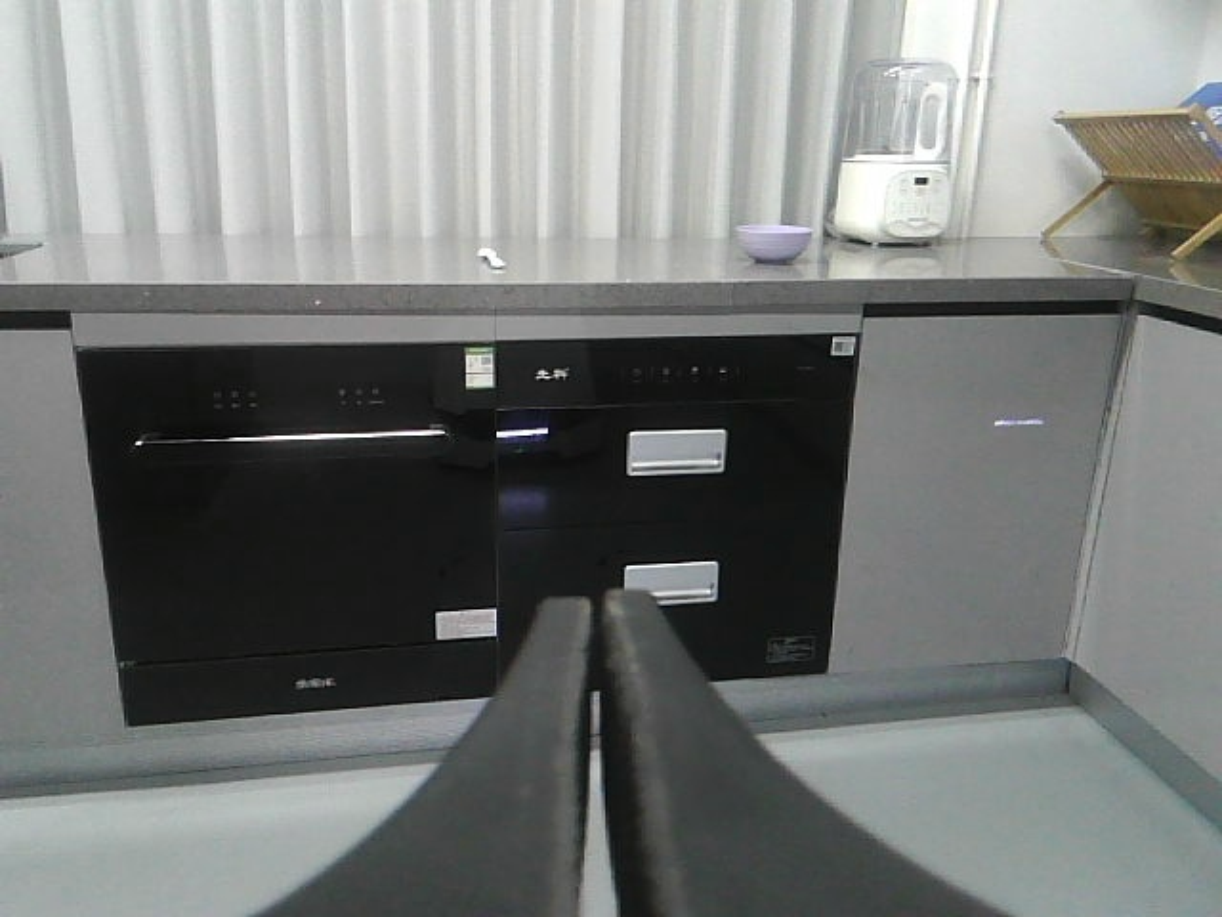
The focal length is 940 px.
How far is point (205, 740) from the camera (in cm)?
153.2
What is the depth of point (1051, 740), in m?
1.688
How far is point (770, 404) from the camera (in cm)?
151.3
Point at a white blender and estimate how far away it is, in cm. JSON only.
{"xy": [894, 153], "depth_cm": 192.8}
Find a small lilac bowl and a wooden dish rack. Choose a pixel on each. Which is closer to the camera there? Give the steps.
Small lilac bowl: pixel (776, 239), depth ~ 158.5 cm
Wooden dish rack: pixel (1152, 169), depth ~ 192.2 cm
Compare the depths: 158.5 < 192.2
Closer: small lilac bowl
